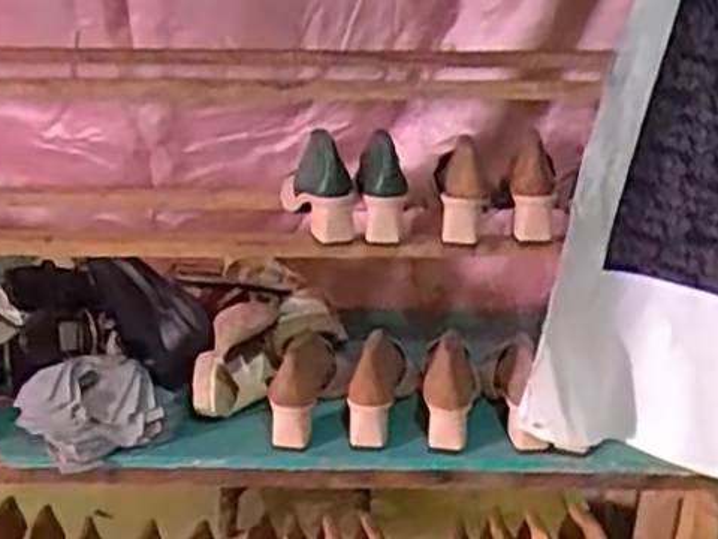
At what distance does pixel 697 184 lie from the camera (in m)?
1.25

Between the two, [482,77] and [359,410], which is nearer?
[359,410]

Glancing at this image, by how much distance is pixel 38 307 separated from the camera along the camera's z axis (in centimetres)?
140.7

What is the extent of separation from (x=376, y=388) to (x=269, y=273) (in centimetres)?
22.2

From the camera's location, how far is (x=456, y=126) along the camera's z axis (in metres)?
1.55

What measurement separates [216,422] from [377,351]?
24.1cm

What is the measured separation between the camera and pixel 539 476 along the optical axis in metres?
1.28

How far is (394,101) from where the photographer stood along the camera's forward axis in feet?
4.74

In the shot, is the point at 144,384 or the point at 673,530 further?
the point at 673,530

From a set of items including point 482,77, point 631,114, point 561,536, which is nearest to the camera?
point 631,114

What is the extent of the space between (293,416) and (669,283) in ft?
1.67

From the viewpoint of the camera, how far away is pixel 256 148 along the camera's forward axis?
1597 mm

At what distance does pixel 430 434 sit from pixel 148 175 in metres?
0.70

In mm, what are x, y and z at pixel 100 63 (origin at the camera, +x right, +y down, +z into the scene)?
(-348, -277, 1311)

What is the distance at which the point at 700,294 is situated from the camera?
1258mm

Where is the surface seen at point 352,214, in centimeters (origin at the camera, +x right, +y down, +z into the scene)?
(-0.9, -7.2, 130.1)

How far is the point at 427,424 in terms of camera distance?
1277 millimetres

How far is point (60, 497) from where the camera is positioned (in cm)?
164.5

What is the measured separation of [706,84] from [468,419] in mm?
520

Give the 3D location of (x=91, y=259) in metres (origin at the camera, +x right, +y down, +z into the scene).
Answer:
(-0.364, -0.013, 1.325)

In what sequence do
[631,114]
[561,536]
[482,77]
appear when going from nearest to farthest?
[631,114] → [482,77] → [561,536]

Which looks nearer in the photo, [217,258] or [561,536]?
[217,258]

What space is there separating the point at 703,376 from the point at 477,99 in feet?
1.61
